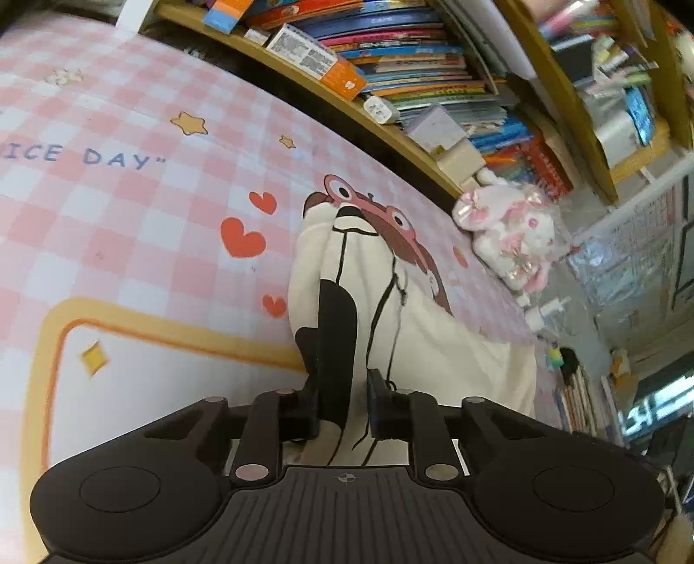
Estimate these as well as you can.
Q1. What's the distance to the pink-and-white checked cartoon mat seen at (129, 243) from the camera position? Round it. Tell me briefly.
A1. Roughly 14 cm.

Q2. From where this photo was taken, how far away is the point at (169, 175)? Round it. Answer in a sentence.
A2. I'd say 18 cm.

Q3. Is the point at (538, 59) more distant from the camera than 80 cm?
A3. no

